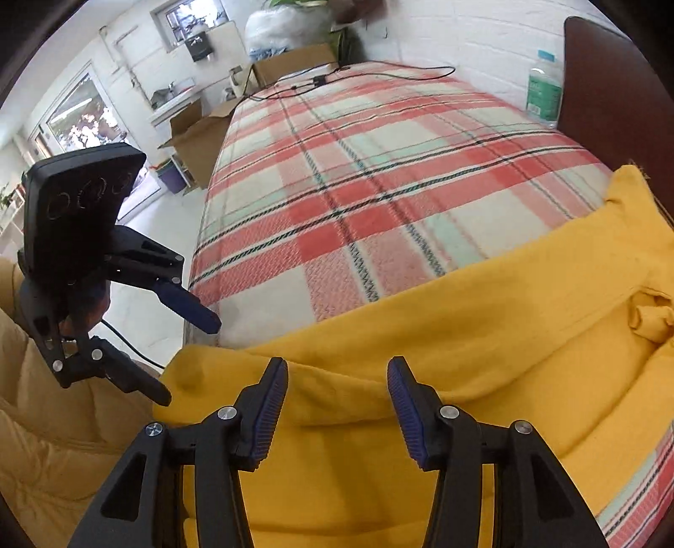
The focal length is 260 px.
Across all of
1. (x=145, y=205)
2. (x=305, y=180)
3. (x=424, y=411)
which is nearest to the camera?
(x=424, y=411)

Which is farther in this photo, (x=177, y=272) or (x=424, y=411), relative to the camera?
(x=177, y=272)

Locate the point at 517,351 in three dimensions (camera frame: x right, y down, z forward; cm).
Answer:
(9.7, 3.1, 11.4)

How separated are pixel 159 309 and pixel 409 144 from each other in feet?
4.661

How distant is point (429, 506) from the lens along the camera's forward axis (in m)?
0.094

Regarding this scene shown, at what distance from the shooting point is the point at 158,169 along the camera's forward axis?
5.505 ft

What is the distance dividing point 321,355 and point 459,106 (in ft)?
1.391

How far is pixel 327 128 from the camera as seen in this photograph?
33.8cm

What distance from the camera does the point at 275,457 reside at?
0.127 m

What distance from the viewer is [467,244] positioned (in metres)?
0.174

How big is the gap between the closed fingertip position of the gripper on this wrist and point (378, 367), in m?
0.021

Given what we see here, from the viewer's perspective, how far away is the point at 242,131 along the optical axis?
0.459 m

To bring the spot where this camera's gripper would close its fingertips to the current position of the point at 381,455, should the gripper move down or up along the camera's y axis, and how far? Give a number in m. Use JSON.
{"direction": "down", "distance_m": 0.048}

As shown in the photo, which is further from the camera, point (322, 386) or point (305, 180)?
point (305, 180)

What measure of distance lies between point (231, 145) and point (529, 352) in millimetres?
551

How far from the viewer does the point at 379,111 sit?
33.8 cm

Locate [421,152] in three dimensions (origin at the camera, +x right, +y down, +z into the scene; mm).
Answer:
(93, -158, 249)

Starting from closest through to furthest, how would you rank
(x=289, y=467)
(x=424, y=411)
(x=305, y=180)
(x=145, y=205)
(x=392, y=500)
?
(x=424, y=411), (x=392, y=500), (x=289, y=467), (x=305, y=180), (x=145, y=205)

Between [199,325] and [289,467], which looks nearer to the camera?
[289,467]

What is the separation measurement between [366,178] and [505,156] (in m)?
0.167

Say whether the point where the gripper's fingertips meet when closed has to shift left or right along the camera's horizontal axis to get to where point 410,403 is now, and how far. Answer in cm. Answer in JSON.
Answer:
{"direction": "right", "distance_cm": 2.4}

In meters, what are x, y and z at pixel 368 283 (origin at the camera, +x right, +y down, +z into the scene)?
(0.021, -0.008, 0.179)

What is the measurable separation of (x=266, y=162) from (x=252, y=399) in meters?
0.336

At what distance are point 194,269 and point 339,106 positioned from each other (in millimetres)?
381

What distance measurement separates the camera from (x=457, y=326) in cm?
13.0

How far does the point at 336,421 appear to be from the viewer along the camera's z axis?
12.9 cm

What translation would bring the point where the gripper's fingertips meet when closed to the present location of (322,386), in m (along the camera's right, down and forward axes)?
(-0.009, 0.012, 0.003)
